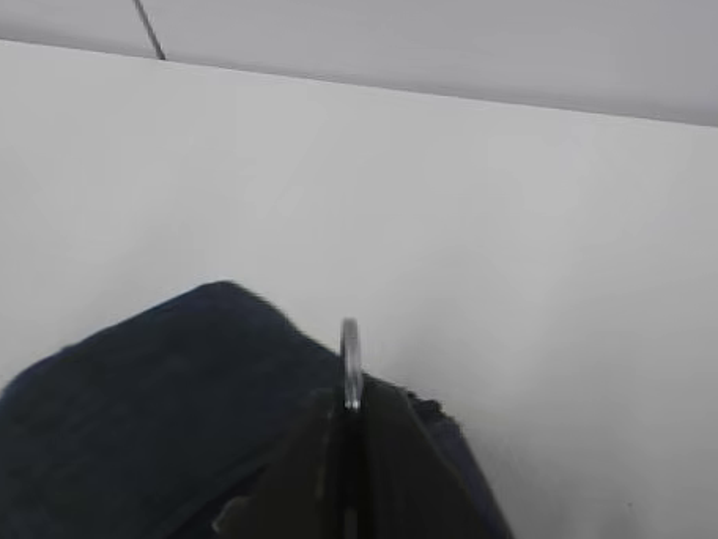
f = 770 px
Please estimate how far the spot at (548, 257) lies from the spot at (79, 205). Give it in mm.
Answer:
about 292mm
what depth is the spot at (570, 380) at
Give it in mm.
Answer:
about 334mm
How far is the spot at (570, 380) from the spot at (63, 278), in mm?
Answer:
about 291mm
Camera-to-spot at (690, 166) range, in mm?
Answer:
about 389mm
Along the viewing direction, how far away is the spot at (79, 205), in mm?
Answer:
about 488mm
